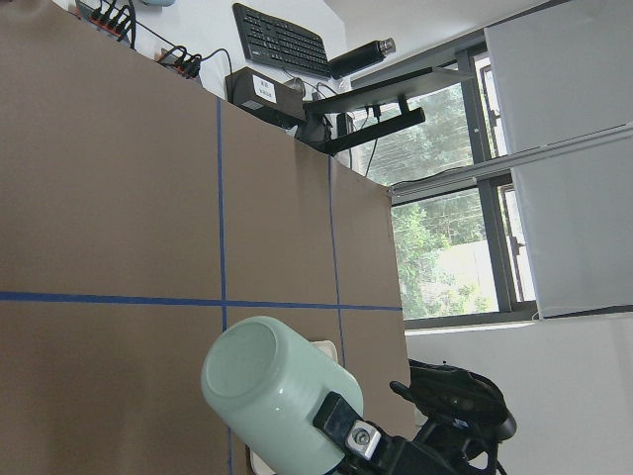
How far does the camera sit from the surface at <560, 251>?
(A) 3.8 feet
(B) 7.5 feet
(B)

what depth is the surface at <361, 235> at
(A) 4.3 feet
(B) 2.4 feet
(A)

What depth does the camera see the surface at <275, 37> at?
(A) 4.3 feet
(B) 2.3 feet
(A)

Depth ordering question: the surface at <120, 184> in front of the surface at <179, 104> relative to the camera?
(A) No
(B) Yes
(B)

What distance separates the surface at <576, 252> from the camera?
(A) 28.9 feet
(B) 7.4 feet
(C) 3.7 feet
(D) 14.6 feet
(B)

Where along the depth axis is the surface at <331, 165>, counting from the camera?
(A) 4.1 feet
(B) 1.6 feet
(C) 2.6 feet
(A)

